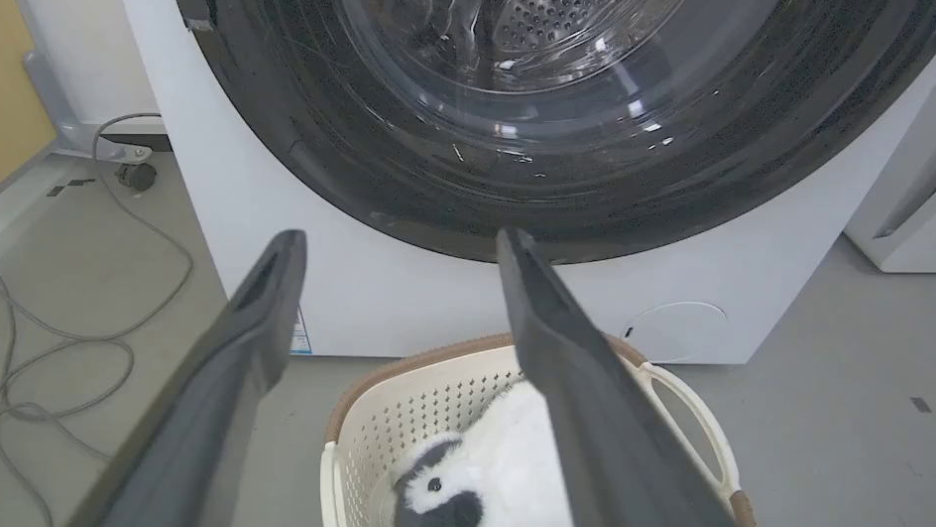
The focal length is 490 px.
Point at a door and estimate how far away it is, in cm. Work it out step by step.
Location: (298, 97)
Opposite edges: (211, 66), (922, 66)
Size in the image = 922 − 211 = 711 px
Actual size ≈ 46.8 cm
Depth = focal length × actual size ÷ size in the image = 490 × 46.8 ÷ 711 = 32.3 cm
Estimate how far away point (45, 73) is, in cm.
90.0
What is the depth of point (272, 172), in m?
0.421
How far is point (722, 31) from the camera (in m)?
0.350
